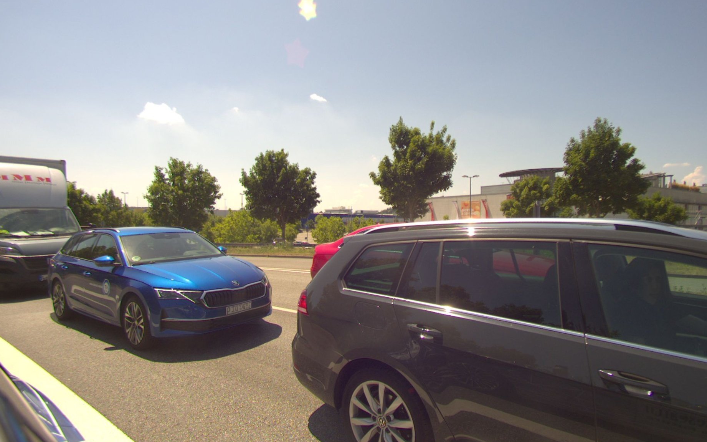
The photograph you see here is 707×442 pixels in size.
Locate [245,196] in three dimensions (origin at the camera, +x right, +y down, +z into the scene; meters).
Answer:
(-10.03, -2.23, 35.31)

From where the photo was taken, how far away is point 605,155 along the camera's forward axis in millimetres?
23906

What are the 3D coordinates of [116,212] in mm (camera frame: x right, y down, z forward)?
(-34579, -1141, 55406)

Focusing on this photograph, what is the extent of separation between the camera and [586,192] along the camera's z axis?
2447 centimetres

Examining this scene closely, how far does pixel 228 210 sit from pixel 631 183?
163ft

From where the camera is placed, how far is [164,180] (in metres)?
38.5

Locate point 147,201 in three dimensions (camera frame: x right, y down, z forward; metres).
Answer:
(-20.05, -1.80, 37.01)

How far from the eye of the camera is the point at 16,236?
856 cm

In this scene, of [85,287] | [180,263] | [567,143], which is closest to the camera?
[180,263]

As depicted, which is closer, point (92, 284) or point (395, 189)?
point (92, 284)

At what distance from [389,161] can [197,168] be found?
2248 centimetres

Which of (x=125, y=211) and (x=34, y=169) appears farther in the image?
(x=125, y=211)

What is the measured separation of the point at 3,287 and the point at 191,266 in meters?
6.12

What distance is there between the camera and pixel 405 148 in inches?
1009

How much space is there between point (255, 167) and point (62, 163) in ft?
83.2

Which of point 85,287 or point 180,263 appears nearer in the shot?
point 180,263

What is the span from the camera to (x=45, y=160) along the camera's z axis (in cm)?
1032

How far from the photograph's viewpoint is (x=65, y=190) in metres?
10.1

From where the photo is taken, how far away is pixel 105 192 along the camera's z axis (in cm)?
5512

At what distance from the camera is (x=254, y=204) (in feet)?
113

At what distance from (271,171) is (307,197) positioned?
13.0 ft

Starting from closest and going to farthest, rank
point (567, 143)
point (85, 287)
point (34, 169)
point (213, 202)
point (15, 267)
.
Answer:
point (85, 287) < point (15, 267) < point (34, 169) < point (567, 143) < point (213, 202)

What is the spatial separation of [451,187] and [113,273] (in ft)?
73.7
